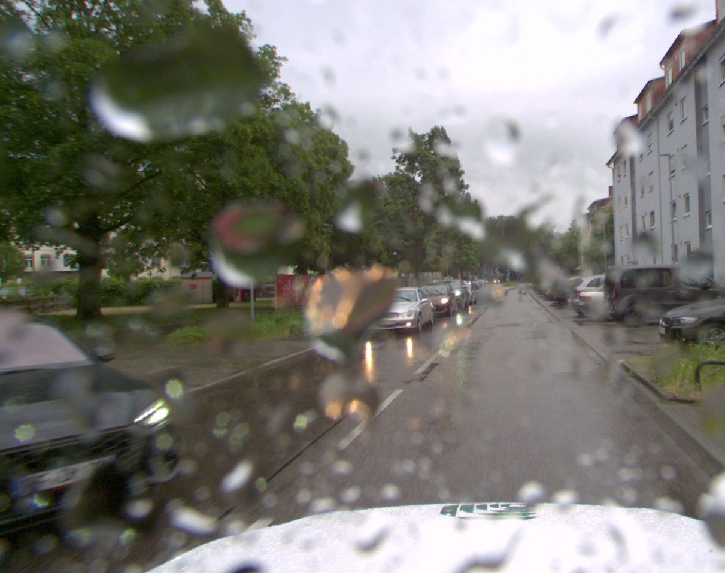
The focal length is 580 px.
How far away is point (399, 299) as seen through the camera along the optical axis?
1739 centimetres

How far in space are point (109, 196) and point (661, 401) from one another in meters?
18.8

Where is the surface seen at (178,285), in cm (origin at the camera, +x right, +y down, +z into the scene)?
(-1170, -7, 4227)

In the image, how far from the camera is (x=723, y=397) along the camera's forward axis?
19.1 ft

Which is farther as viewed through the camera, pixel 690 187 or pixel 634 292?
pixel 690 187

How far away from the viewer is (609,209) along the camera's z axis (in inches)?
2356

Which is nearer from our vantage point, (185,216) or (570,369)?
(570,369)

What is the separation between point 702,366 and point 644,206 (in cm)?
3866

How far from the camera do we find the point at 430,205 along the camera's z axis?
37.2 meters

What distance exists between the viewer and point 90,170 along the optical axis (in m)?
15.3

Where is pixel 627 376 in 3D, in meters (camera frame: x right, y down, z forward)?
(3.89, 1.31, 7.89)

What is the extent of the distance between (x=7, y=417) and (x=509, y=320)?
672 inches

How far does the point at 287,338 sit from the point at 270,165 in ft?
18.7

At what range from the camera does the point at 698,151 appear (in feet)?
92.1

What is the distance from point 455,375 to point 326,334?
31.8ft

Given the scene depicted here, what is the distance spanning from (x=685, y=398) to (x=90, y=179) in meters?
14.0

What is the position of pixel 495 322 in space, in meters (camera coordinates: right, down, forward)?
(4.39, 1.16, 18.28)

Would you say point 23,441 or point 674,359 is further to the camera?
point 674,359

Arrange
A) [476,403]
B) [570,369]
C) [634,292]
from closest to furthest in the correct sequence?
1. [476,403]
2. [570,369]
3. [634,292]

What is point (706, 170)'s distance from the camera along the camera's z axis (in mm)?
27371

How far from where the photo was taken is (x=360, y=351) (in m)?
17.4

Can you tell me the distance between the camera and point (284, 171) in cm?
2078

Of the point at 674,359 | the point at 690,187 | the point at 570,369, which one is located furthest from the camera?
the point at 690,187
